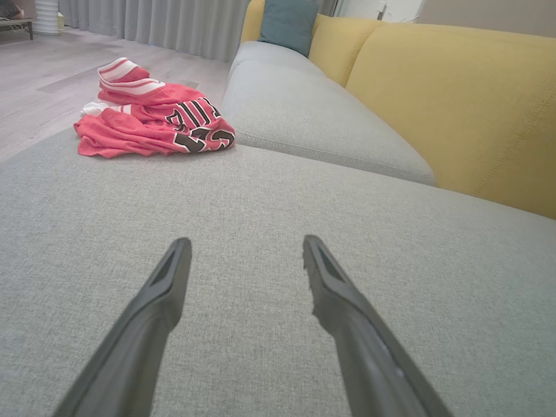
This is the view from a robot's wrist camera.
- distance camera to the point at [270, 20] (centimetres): 239.3
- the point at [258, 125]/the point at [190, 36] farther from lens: point at [190, 36]
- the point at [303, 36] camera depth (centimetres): 246.7
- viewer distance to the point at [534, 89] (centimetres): 60.8
